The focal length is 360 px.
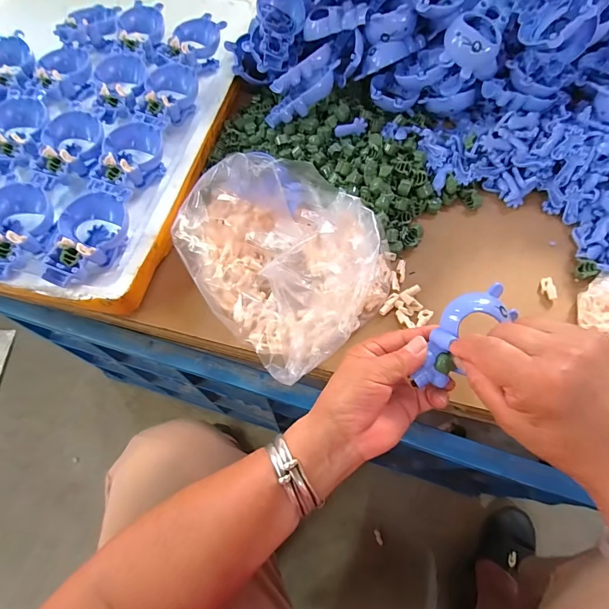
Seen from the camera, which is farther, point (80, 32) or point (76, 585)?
point (80, 32)

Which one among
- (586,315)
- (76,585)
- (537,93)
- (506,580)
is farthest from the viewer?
(506,580)

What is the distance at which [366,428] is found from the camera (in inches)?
10.21

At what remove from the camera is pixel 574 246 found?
39.3 centimetres

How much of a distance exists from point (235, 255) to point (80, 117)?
0.229 m

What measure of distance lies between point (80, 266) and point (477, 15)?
1.558ft

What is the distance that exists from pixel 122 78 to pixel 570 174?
0.531m

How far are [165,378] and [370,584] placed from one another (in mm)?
506

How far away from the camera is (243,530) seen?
9.61 inches

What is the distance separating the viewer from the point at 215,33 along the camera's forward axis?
47.2cm

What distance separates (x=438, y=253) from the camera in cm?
39.4

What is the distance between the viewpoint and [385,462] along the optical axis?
2.324 ft

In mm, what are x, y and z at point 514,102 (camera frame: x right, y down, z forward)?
(244, -234, 417)

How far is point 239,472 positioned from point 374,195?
0.302 metres

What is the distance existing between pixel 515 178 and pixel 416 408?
295mm

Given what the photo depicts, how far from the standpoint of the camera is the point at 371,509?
67.7 centimetres

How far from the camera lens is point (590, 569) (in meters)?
0.316

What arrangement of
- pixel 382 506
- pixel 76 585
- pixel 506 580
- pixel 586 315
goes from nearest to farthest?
pixel 76 585 < pixel 586 315 < pixel 506 580 < pixel 382 506

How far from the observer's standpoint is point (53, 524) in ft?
2.166

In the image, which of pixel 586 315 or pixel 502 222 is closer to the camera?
pixel 586 315

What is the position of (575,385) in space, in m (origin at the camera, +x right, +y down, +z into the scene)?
(0.144, 0.043, 0.192)

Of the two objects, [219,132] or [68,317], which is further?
[219,132]

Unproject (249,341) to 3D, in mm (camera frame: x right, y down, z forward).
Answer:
(-51, 34, 335)
